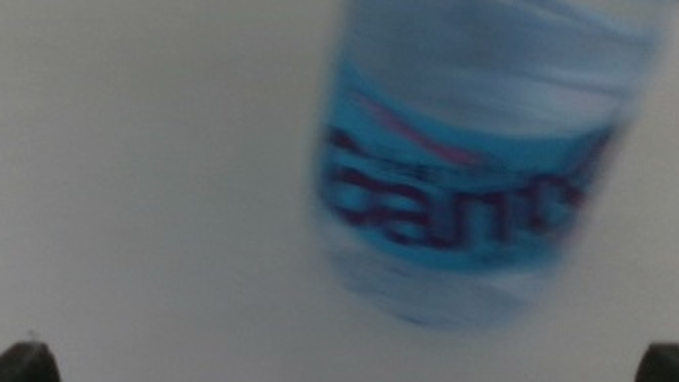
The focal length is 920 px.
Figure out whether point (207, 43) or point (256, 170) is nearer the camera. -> point (256, 170)
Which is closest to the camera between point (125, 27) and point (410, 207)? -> point (410, 207)
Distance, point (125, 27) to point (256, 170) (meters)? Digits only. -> 0.086
